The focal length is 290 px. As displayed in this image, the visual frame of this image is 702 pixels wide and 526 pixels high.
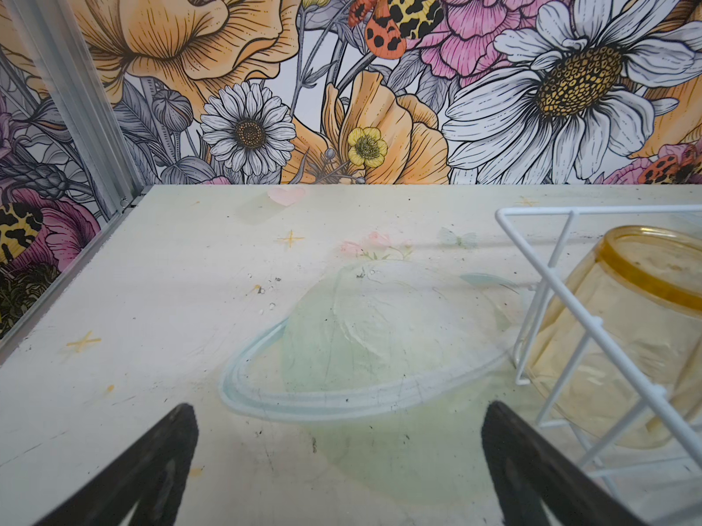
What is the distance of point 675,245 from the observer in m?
0.158

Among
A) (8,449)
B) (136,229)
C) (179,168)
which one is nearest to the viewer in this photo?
(8,449)

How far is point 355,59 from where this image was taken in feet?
1.188

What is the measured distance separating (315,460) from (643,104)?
1.946 feet

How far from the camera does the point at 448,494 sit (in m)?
0.173

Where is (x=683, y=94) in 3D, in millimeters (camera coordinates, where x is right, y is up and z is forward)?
(462, 219, 422)

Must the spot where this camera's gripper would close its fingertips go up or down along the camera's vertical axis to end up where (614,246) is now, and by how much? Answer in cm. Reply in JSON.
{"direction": "up", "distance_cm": 5.6}

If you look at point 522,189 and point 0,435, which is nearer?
point 0,435

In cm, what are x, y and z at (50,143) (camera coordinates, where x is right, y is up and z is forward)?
(-34.0, 12.6, 31.7)

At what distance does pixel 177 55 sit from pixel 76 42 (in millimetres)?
107

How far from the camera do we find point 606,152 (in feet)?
1.537

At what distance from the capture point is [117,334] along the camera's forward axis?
233 mm

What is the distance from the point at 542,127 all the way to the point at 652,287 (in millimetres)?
384

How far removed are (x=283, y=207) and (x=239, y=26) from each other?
20.1 centimetres

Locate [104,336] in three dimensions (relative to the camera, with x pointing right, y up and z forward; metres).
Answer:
(-0.198, -0.055, 0.231)

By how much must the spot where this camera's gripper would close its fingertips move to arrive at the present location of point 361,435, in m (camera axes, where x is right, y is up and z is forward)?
(0.010, -0.054, 0.096)

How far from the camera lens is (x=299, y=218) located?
1.187ft

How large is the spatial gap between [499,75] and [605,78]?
0.146 metres

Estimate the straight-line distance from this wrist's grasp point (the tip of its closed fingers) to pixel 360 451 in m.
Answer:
0.108

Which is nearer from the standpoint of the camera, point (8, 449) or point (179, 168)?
point (8, 449)

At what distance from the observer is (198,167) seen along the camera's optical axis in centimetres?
43.0

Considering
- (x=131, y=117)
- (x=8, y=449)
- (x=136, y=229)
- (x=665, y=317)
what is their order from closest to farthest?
1. (x=665, y=317)
2. (x=8, y=449)
3. (x=136, y=229)
4. (x=131, y=117)

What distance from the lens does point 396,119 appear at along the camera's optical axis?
0.410 meters

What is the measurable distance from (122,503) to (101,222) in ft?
1.502

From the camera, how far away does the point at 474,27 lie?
0.352 meters

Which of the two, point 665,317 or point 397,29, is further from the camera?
point 397,29

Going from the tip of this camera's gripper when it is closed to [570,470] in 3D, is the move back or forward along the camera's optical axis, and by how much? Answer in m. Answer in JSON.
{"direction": "back", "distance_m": 0.026}
